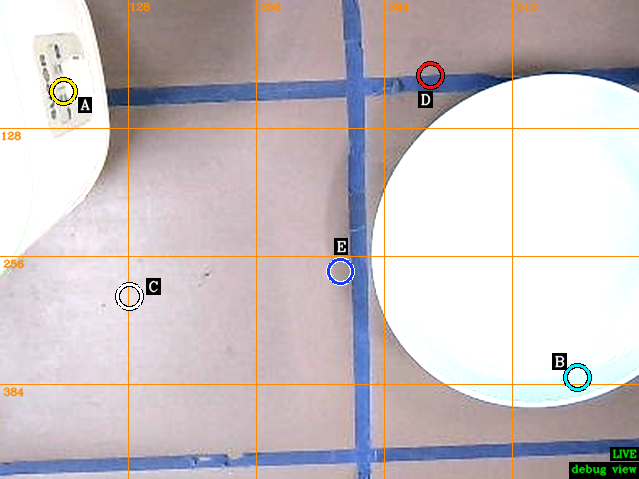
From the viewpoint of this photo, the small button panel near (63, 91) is 33.5 centimeters away.
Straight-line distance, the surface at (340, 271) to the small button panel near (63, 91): 20.1 centimeters.
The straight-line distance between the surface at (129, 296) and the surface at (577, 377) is 28.1 centimeters.
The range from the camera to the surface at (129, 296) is 47.5 centimeters.
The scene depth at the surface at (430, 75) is 43.3 centimeters.
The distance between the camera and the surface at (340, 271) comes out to 46.9 centimeters.
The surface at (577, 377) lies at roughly 47.1 centimeters from the camera.
